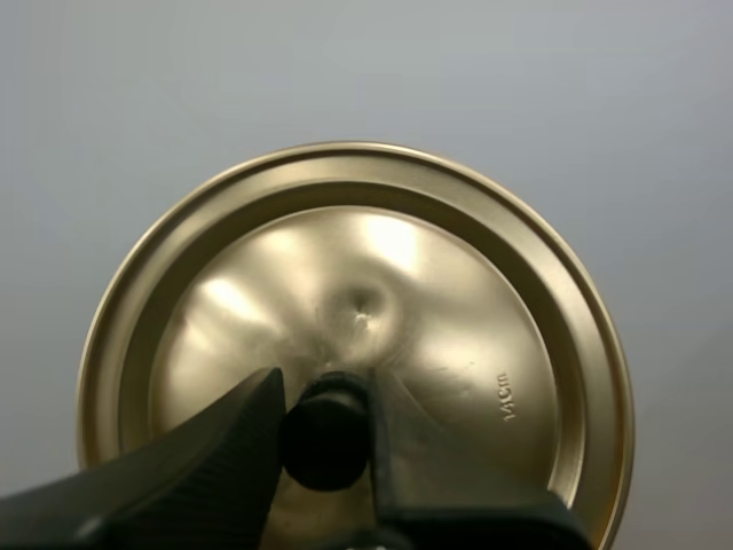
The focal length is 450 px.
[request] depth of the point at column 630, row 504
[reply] The point at column 630, row 504 sits about 45.9 centimetres away.
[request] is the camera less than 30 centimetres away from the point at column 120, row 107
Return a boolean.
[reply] False
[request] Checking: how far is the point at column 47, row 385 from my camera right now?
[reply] It's 43.9 centimetres away.
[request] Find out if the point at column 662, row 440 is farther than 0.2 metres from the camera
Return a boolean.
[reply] True
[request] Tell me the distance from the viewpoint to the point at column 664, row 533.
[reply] It's about 47.2 centimetres away.
